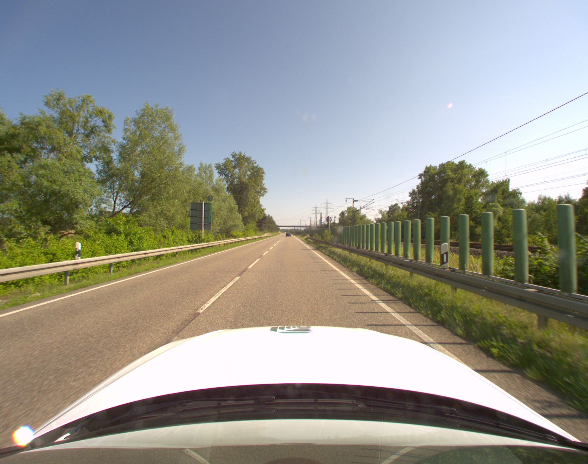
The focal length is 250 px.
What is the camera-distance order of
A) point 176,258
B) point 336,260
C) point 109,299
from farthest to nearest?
point 176,258
point 336,260
point 109,299

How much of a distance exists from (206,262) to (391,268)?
9.08 meters

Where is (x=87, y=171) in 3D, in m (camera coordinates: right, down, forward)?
(-12.85, -3.71, 15.26)

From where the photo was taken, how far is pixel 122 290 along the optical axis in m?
6.75

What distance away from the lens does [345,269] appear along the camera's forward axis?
10.4 m

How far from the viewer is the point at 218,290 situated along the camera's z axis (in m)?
6.57

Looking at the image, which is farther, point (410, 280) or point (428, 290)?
point (410, 280)

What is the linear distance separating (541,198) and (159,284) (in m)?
75.4

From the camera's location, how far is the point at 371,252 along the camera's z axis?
38.6ft

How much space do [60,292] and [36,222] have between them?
11142mm

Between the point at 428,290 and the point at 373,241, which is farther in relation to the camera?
the point at 373,241

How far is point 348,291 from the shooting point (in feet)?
21.0

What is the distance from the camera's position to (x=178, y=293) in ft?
20.9

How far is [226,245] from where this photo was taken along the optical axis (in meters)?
29.1

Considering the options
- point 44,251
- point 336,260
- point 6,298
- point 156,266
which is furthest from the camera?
point 336,260

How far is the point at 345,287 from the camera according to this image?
6891 mm

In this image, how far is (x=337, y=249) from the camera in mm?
19193

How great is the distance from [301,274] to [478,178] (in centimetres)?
8778

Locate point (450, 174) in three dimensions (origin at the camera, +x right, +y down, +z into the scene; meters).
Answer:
(43.53, -15.87, 71.30)

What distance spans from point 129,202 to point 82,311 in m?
17.1

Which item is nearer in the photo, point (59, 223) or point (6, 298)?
point (6, 298)

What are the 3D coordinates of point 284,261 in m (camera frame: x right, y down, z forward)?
(-0.54, 1.53, 13.15)

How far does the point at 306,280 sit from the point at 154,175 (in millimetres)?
15124
